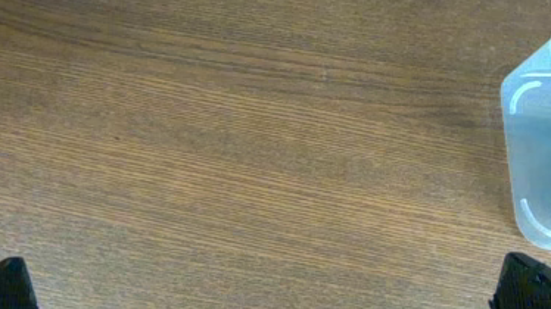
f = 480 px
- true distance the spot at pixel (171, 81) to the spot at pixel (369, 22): 139 millimetres
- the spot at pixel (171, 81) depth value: 306 millimetres
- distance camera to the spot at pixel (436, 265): 290 millimetres
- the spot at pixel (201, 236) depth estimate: 286 millimetres
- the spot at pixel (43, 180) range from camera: 289 millimetres
